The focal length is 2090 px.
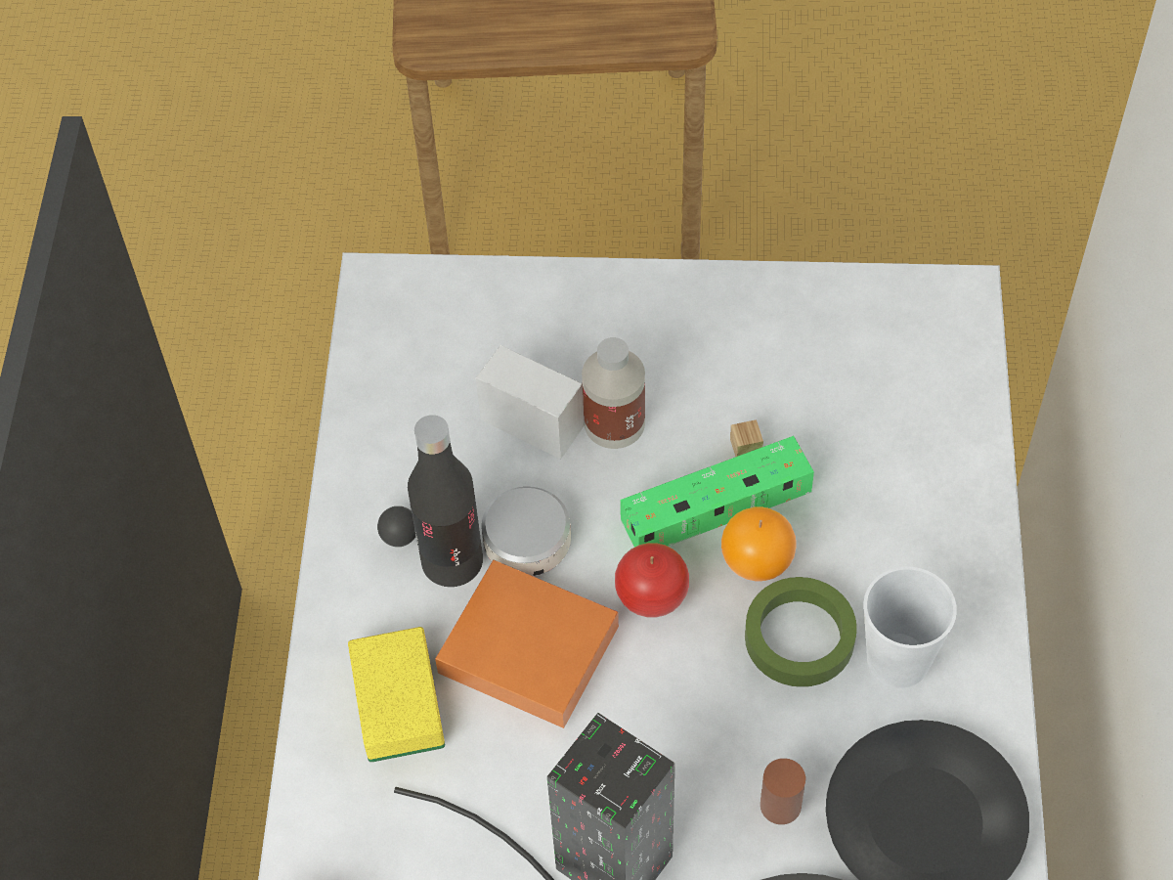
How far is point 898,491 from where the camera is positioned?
6.709 feet

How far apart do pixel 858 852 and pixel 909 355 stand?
54.8cm

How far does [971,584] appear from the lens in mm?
1987

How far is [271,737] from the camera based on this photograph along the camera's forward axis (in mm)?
2771

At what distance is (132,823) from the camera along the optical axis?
233.3 centimetres

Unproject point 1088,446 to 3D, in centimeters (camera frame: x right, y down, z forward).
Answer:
(51.5, 0.7, 214.0)

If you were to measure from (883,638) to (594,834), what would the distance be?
32.5 cm

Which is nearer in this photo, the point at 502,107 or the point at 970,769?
the point at 970,769

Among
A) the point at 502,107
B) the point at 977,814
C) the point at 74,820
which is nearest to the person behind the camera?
the point at 977,814

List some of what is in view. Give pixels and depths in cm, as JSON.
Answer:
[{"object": "bottle", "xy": [614, 395], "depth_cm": 200.4}, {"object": "ball", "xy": [396, 526], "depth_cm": 199.4}]

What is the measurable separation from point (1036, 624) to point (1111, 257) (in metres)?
0.544

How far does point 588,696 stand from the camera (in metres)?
1.933

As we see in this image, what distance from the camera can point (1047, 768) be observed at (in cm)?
233.1

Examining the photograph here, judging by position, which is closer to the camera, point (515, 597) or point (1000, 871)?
point (1000, 871)

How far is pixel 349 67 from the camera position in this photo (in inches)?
134.56

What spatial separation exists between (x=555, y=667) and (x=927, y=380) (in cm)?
50.2

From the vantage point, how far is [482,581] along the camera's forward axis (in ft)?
6.450

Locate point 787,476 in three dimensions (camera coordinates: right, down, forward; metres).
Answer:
(0.194, 0.035, 2.011)
